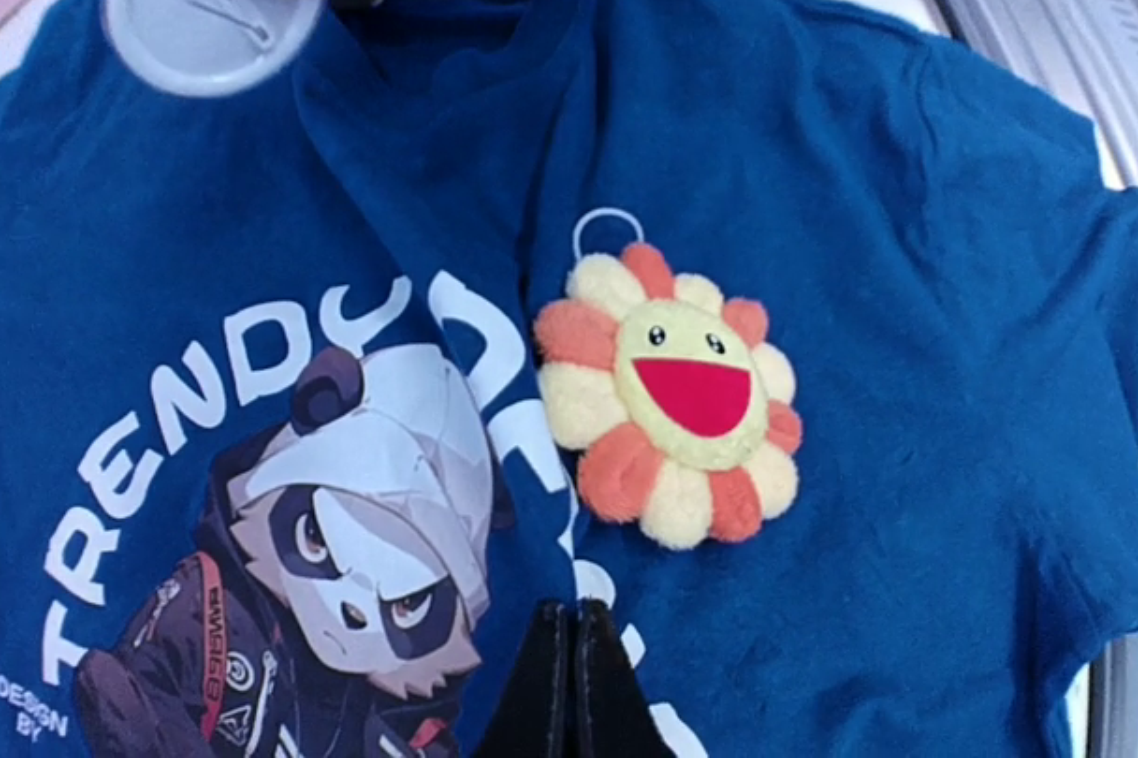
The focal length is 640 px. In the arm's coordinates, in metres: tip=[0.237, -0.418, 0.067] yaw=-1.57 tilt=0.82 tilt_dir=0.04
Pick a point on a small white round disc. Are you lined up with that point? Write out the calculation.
Small white round disc: at (193, 23)
Going straight down, the gripper lands at: (580, 601)
Error right in the picture ~ -0.066 m
Error up in the picture ~ 0.095 m
Picture right, in the arm's axes = (cos(yaw), sin(yaw)) = (cos(-1.57), sin(-1.57)) = (0.001, -1.000)
Picture up, in the arm's axes = (-sin(yaw), cos(yaw)) = (1.000, 0.001)
Move = error right * picture right + error up * picture up = -0.066 * (0.001, -1.000) + 0.095 * (1.000, 0.001) = (0.095, 0.066) m
Target = tip + move = (0.237, -0.418) + (0.095, 0.066) = (0.332, -0.352) m
Length of the move = sqrt(0.095**2 + 0.066**2) = 0.116 m
Lined up (within 0.02 m)? 0.116 >= 0.02, so no
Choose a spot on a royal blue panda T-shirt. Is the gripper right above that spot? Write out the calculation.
Royal blue panda T-shirt: at (281, 523)
Going straight down, the gripper lands at: (580, 601)
Error right in the picture ~ -0.075 m
Error up in the picture ~ 0.015 m
Picture right, in the arm's axes = (cos(yaw), sin(yaw)) = (cos(-1.57), sin(-1.57)) = (0.001, -1.000)
Picture up, in the arm's axes = (-sin(yaw), cos(yaw)) = (1.000, 0.001)
Move = error right * picture right + error up * picture up = -0.075 * (0.001, -1.000) + 0.015 * (1.000, 0.001) = (0.015, 0.075) m
Target = tip + move = (0.237, -0.418) + (0.015, 0.075) = (0.252, -0.343) m
Length of the move = sqrt(0.015**2 + 0.075**2) = 0.076 m
Lined up (within 0.02 m)? 0.076 >= 0.02, so no
